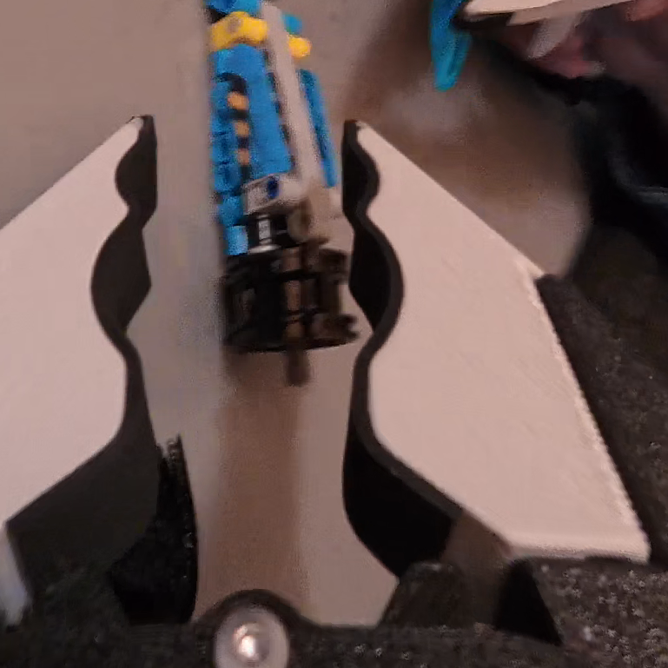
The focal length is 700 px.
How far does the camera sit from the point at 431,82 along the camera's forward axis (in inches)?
10.34

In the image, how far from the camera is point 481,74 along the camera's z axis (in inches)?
11.62

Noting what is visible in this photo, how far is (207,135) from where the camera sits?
0.569ft

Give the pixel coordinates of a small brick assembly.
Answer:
(270, 156)

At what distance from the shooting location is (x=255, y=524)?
0.18m

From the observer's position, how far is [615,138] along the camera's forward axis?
13.48 inches

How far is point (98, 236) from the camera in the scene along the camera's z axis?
95mm

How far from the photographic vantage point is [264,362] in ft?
0.60

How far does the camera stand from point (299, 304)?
0.528ft
